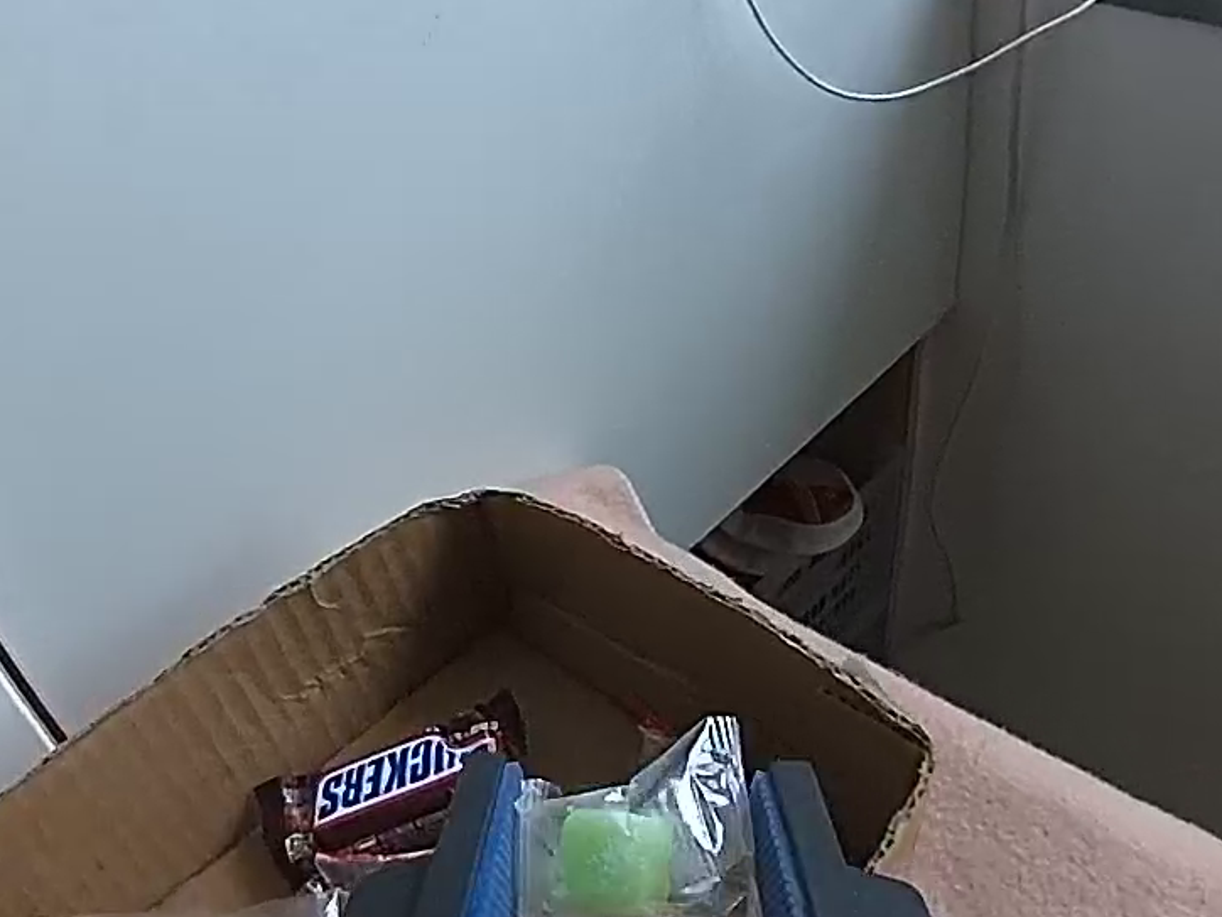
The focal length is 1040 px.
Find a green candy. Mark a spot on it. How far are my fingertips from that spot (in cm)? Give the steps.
Where the fingertips would meet: pixel (632, 812), depth ≈ 12.9 cm
Green candy: pixel (613, 857), depth ≈ 11.7 cm
Forward = object depth - fingertip depth = 11.7 - 12.9 = -1.2 cm
Right of the fingertips ≈ -0.2 cm
Down from the fingertips ≈ 0.2 cm
Distance = sqrt(forward^2 + right^2 + down^2) = sqrt((-1.2)^2 + (-0.2)^2 + 0.2^2) = 1.2 cm
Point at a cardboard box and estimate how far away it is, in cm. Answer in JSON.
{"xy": [471, 596], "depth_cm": 32.7}
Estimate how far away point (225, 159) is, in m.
0.27
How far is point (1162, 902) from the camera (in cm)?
24.4
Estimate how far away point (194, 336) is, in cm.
28.8
